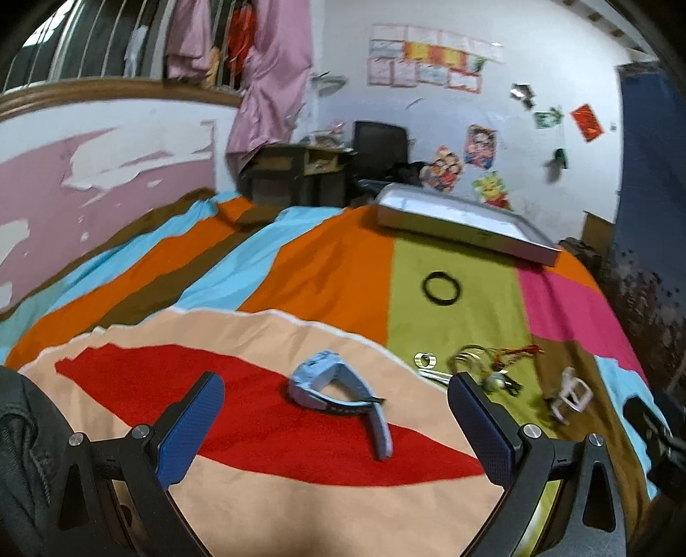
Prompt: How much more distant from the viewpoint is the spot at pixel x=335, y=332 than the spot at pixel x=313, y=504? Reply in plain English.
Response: 16.5cm farther.

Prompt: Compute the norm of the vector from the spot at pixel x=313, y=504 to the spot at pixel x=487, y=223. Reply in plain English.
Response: Around 59.2cm.

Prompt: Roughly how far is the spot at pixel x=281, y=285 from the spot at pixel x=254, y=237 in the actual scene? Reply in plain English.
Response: Close to 22.8cm.

